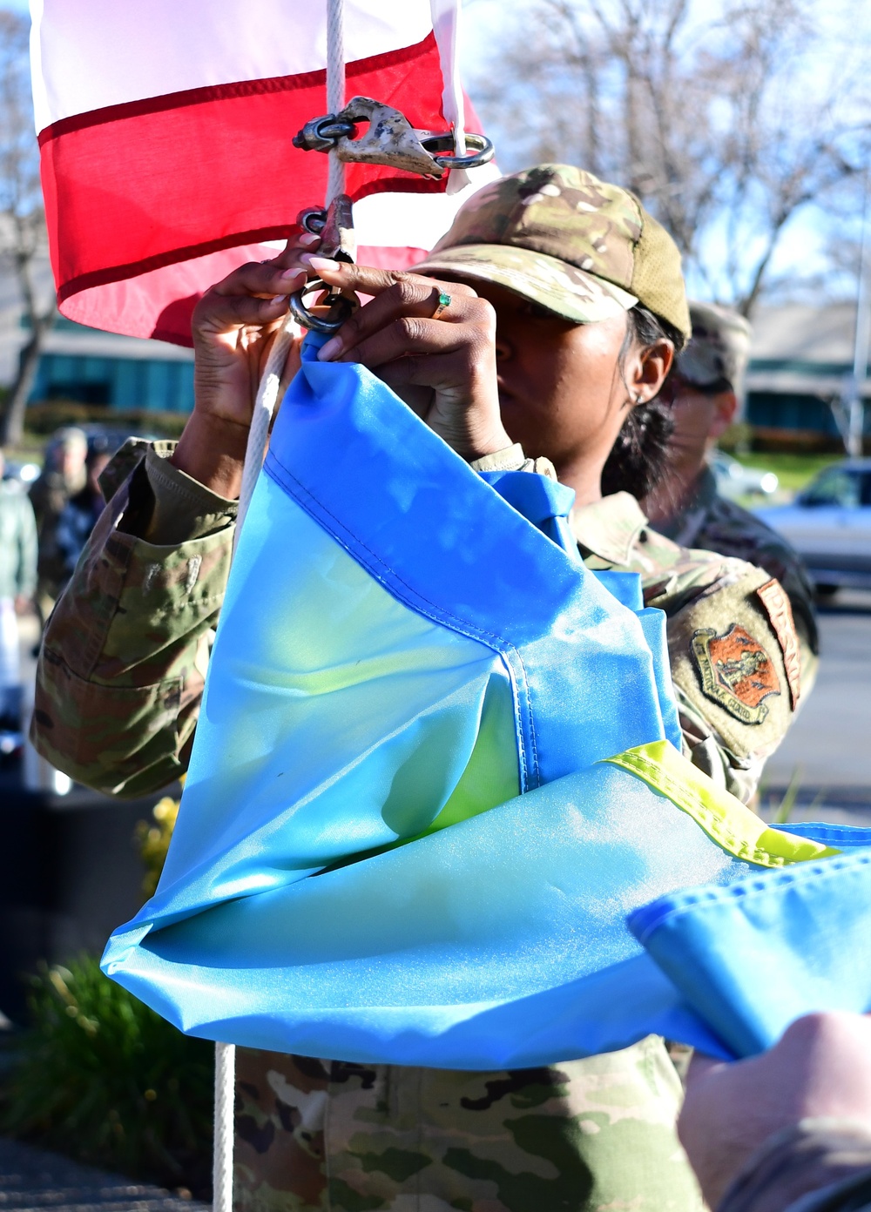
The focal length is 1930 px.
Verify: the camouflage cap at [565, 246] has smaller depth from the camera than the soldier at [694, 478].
yes
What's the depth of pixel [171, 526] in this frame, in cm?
141.6 cm
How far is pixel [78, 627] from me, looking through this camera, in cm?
144.5 cm
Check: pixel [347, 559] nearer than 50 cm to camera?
no
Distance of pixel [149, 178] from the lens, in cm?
152.2 cm
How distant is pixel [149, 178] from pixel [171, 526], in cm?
29.9 cm
